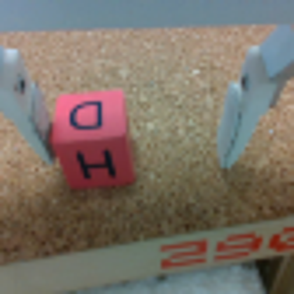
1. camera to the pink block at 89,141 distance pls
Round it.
0.17 metres
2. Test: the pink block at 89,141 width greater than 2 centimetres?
yes
